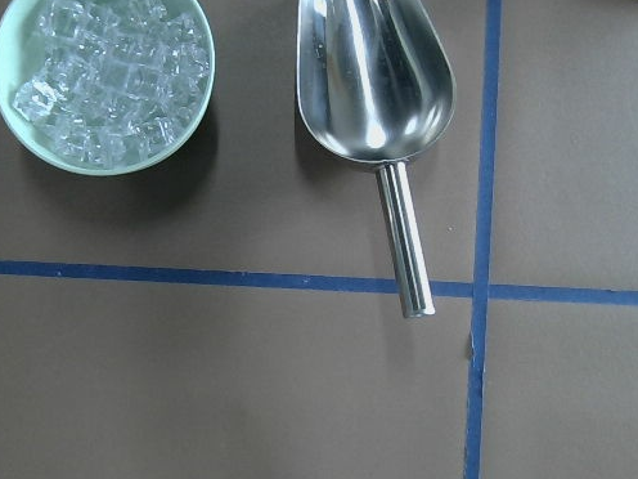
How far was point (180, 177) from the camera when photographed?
0.408 meters

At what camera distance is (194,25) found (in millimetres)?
371

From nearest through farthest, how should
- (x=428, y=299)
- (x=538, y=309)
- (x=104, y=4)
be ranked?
(x=428, y=299), (x=104, y=4), (x=538, y=309)

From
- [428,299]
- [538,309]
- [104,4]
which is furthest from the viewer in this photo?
[538,309]

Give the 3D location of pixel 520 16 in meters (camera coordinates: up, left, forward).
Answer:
(0.153, -0.138, 0.421)

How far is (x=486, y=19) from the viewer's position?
16.55 inches

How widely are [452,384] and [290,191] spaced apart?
0.561ft

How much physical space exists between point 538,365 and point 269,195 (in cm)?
21.5

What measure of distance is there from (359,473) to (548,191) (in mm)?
230

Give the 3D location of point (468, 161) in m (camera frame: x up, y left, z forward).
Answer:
(0.053, -0.102, 0.413)

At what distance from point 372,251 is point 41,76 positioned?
9.50 inches

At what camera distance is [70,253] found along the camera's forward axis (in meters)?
0.402

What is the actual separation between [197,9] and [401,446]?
1.010ft

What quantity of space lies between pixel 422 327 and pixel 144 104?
0.232 meters

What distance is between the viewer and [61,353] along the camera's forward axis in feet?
1.303

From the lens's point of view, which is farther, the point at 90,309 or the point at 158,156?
the point at 90,309

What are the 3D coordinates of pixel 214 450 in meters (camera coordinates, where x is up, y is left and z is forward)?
(-0.143, 0.071, 0.395)

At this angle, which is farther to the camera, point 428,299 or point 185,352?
point 185,352

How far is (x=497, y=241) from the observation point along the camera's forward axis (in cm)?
41.0

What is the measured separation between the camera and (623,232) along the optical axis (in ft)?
1.352

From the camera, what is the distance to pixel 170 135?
1.196 feet

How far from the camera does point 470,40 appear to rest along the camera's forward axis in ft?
1.375
